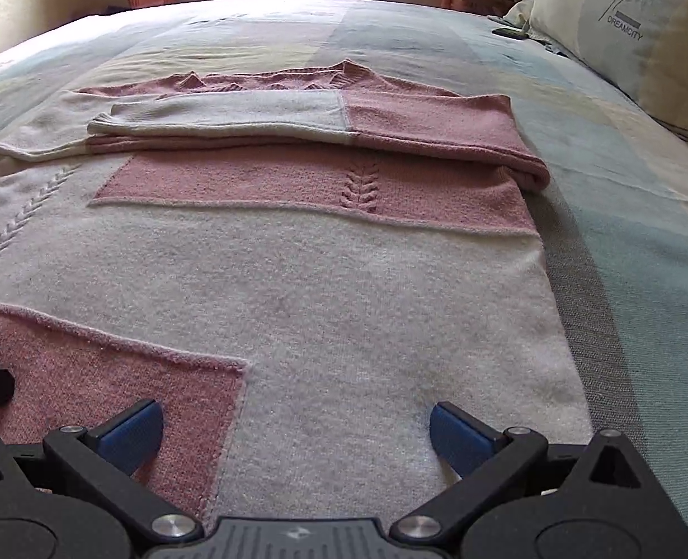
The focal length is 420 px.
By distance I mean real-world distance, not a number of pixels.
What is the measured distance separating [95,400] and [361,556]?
5.34 inches

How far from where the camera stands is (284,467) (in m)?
0.130

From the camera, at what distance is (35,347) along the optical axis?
0.495ft

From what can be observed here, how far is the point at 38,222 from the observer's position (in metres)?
0.219

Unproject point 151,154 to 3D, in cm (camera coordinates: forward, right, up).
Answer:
(28.2, -14.3, 9.8)

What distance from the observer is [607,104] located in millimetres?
507

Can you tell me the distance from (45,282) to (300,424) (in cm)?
15.4

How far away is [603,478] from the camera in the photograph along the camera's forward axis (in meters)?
0.073

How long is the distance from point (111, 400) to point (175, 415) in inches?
1.14

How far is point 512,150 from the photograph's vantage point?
0.870ft

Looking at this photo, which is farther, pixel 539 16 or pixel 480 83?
pixel 539 16

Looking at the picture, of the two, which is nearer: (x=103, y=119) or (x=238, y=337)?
(x=238, y=337)

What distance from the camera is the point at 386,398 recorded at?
0.151 m

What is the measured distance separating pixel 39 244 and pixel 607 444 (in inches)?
10.97

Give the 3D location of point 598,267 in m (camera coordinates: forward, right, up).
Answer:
(0.224, 0.159, 0.010)

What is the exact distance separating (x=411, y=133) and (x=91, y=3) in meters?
2.900

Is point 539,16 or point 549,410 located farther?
point 539,16

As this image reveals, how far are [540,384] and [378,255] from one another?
0.100 m

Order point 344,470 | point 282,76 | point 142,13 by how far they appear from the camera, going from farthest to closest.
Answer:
point 142,13 > point 282,76 > point 344,470

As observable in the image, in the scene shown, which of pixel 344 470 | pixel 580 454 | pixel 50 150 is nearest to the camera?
pixel 580 454

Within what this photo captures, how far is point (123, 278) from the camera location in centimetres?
18.6

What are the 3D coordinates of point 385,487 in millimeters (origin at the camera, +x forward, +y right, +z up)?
(127, 15, -69)

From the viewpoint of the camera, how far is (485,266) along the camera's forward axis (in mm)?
207
